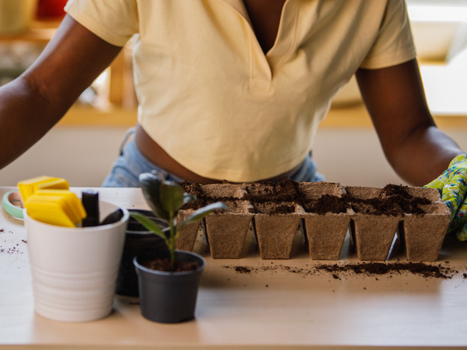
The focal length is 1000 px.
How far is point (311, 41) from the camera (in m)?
1.526
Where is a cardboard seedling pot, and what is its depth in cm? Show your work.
Position in the image: (324, 223)
Edges: (321, 182), (328, 259)
Apparent size = sqrt((328 - 321)^2 + (259 - 182)^2) = 77 px
True size ≈ 9.2 cm
Depth = focal length * true size / apparent size = 1000 * 9.2 / 77 = 119.5 cm
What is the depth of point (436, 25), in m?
2.824
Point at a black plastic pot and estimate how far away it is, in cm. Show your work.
Position in the image: (137, 248)
Edges: (121, 295), (151, 212)
Apparent size = sqrt((151 - 121)^2 + (295 - 212)^2) = 88 px
True size ≈ 9.5 cm
Depth = focal length * true size / apparent size = 1000 * 9.5 / 88 = 108.0 cm
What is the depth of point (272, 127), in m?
1.527
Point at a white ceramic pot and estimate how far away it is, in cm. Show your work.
Position in the image: (76, 266)
Edges: (55, 319), (100, 200)
Apparent size = sqrt((100 - 55)^2 + (319 - 200)^2) = 127 px
True size ≈ 12.8 cm
Depth = focal length * true size / apparent size = 1000 * 12.8 / 127 = 100.8 cm
